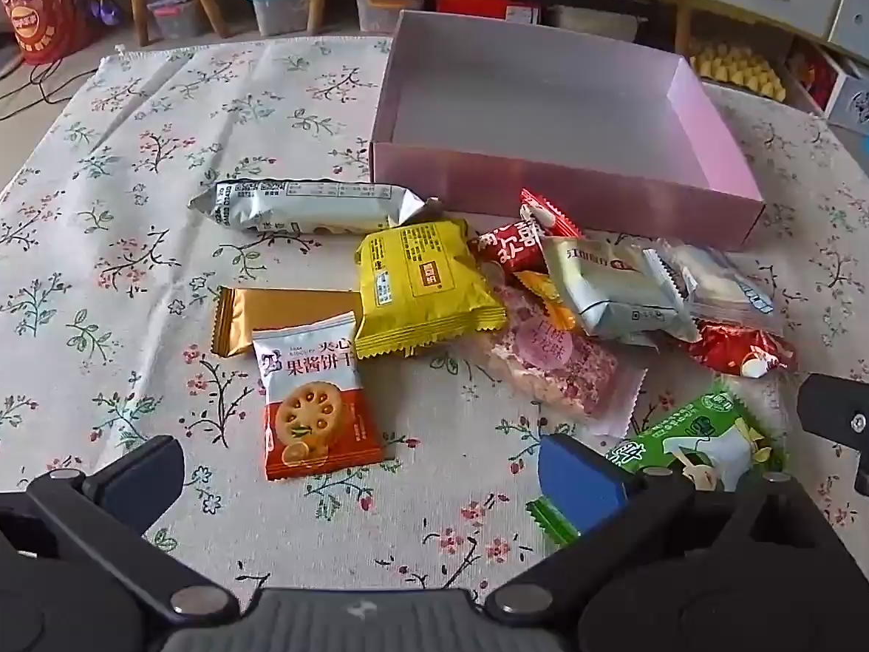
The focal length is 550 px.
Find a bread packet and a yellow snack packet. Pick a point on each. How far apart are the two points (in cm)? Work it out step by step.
Bread packet: pixel (318, 414), depth ≈ 23.7 cm
Yellow snack packet: pixel (424, 290), depth ≈ 23.8 cm
Difference across the image ≈ 7.1 cm
Depth difference = 23.8 - 23.7 = 0.1 cm
Distance = √(difference across the image² + depth difference²) = √(7.1² + 0.1²) = 7.1 cm
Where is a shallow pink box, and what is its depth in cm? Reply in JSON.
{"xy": [485, 106], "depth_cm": 39.1}
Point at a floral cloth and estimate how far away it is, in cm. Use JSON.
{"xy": [63, 347], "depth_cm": 27.7}
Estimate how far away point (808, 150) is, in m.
0.378
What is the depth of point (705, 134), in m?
0.347
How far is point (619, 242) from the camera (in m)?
0.310
